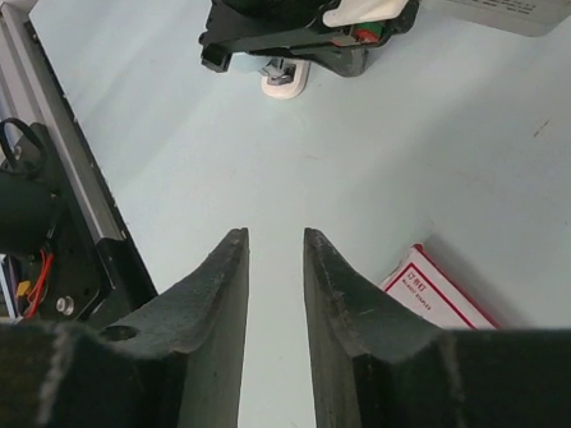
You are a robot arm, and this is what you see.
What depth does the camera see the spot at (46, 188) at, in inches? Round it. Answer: Approx. 16 in.
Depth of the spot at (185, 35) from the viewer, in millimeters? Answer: Approx. 381 mm.
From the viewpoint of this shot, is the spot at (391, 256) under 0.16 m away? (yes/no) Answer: No.
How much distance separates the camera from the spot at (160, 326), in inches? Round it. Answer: Approx. 3 in.
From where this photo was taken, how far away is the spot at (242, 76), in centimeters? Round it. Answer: Approx. 34 cm.
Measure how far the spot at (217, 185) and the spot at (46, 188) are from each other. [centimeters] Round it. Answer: Approx. 16 cm.
